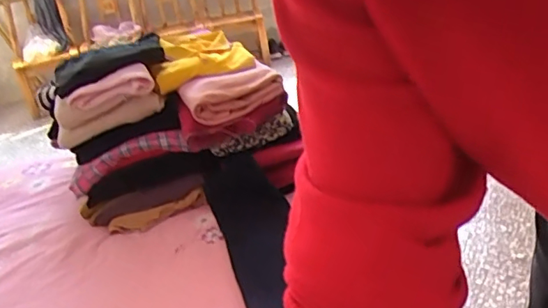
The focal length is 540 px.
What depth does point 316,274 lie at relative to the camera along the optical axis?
0.289 meters

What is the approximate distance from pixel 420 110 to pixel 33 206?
3.390 feet

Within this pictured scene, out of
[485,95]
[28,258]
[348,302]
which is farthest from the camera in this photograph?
[28,258]

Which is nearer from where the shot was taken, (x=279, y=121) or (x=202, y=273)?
(x=202, y=273)

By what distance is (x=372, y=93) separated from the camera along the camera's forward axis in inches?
10.02

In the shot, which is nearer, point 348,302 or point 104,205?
point 348,302

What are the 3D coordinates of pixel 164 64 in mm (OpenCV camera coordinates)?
(-215, -176, 1063)

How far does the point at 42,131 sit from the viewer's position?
2742 millimetres

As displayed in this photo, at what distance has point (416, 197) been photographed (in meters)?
0.276

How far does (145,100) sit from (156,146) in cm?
8.8

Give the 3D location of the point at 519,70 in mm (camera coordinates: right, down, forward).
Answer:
(105, -36, 232)

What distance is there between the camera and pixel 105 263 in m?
0.938

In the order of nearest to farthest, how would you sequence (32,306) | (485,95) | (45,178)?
(485,95) < (32,306) < (45,178)

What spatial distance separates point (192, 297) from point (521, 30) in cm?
70.2

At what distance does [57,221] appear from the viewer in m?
1.060

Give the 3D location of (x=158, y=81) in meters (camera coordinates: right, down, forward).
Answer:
(-0.222, -0.140, 1.039)

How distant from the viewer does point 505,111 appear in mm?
247

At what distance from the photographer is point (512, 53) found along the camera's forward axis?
9.07 inches

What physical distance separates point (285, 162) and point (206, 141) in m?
0.154

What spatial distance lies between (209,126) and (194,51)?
219 mm

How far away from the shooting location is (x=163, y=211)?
1.050 meters

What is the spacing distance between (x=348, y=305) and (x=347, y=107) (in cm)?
10.5

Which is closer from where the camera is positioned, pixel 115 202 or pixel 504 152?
pixel 504 152
